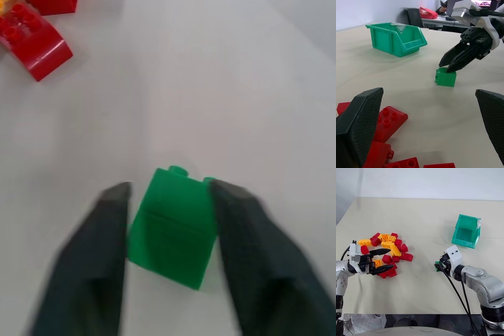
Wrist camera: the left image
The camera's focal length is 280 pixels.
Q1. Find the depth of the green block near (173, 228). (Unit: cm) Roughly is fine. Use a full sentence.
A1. Along the camera's viewing axis, the green block near (173, 228) is 10cm out.

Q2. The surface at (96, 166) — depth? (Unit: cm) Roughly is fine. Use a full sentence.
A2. The surface at (96, 166) sits 14cm from the camera.

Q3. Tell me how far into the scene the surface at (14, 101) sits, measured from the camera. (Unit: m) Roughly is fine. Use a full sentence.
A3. The surface at (14, 101) appears at a camera distance of 0.16m.

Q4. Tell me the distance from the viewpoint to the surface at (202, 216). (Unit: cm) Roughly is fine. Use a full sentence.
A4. In camera coordinates, the surface at (202, 216) has a depth of 10cm.

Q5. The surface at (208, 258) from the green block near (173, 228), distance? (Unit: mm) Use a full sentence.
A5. The 3D distance between the surface at (208, 258) and the green block near (173, 228) comes to 16mm.

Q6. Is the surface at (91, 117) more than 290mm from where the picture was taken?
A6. No

